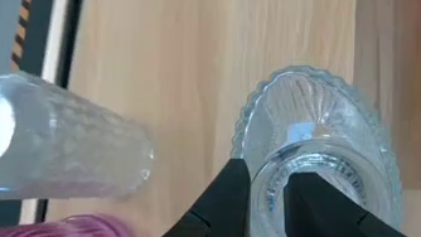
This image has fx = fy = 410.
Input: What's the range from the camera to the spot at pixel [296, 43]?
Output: ~26.9 cm.
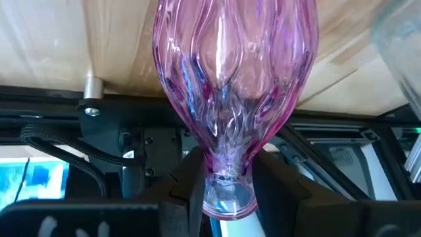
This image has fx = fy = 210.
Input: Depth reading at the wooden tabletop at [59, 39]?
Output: ~12.4 cm.
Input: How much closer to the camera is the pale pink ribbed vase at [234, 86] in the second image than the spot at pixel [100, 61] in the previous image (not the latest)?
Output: 21.3 cm.
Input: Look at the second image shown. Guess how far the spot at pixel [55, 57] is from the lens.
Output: ~13.5 cm.
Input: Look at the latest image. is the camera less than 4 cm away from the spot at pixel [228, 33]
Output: Nope.
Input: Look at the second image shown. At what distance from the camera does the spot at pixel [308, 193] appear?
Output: ~6.2 cm.
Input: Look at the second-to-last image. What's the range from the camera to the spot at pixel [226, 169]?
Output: ~9.9 cm.
